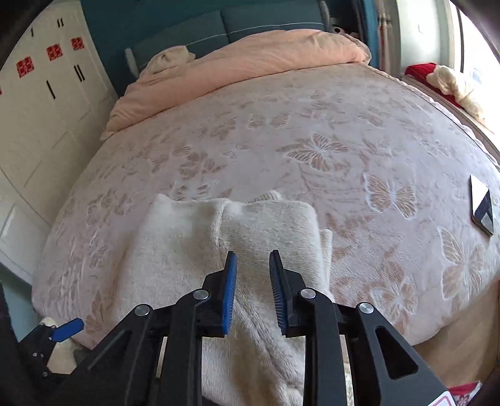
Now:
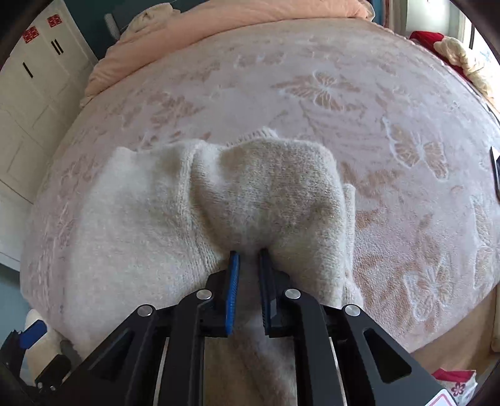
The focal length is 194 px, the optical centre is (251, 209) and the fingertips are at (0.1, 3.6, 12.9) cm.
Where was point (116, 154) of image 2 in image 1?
[157, 200]
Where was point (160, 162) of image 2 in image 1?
[196, 214]
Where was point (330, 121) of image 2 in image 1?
[320, 180]
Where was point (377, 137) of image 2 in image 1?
[356, 190]
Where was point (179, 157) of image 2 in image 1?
[212, 211]
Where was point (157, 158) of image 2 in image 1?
[194, 209]
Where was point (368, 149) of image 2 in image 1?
[348, 201]
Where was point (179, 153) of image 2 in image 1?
[212, 208]
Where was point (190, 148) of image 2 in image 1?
[220, 205]
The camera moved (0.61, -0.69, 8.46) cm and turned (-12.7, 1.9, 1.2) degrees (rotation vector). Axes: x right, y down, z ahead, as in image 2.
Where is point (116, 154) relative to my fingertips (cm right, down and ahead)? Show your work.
Match in image 1: (157, 200)
Lens distortion: too large to triangulate
Depth: about 17.2 cm
Right of the camera: about -15.2 cm
Down from the camera: about -6.2 cm
Offset = (right, down, depth) - fingertips = (-15.2, -6.2, 17.2) - (0.1, 3.6, 12.9) = (-15.3, -9.8, 4.3) cm
Between the fingers? no
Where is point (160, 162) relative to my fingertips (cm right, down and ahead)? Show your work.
Match in image 1: (196, 214)
Lens distortion: too large to triangulate
Depth: about 14.9 cm
Right of the camera: about -7.8 cm
Down from the camera: about -4.0 cm
Offset = (right, down, depth) - fingertips = (-7.8, -4.0, 14.9) - (0.1, 3.6, 12.9) = (-7.9, -7.6, 2.0) cm
Between the fingers? no
